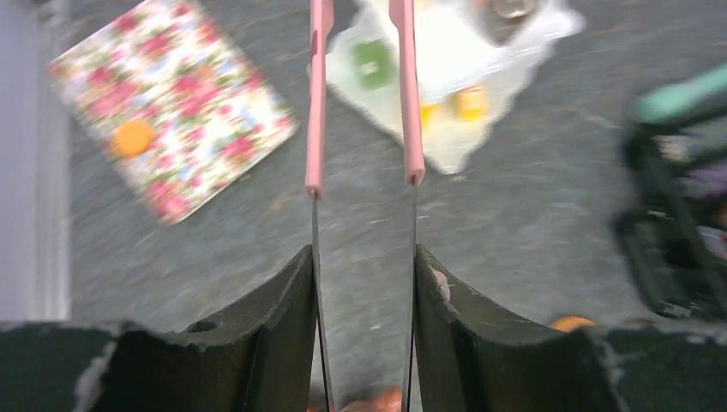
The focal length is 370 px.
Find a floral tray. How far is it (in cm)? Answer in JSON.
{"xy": [159, 73], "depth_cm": 51.4}
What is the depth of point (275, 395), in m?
0.07
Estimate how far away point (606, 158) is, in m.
0.51
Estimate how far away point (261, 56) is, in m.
0.53
